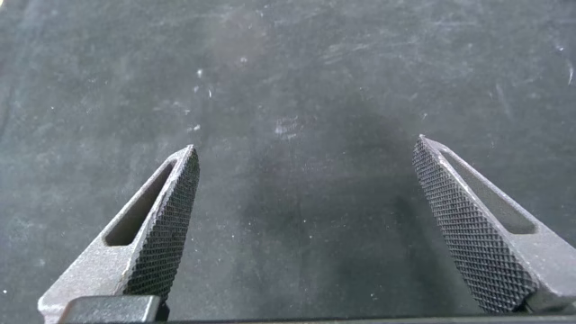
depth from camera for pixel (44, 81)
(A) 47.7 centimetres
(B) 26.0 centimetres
(B) 26.0 centimetres
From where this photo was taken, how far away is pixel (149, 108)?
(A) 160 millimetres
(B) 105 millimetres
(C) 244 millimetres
(C) 244 millimetres
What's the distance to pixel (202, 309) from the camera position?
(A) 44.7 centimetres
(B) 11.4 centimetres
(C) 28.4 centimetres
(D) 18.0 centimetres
(D) 18.0 centimetres
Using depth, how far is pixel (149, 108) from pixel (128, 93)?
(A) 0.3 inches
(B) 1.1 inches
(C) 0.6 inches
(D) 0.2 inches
(B) 1.1 inches
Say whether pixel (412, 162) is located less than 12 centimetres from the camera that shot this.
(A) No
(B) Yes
(A) No
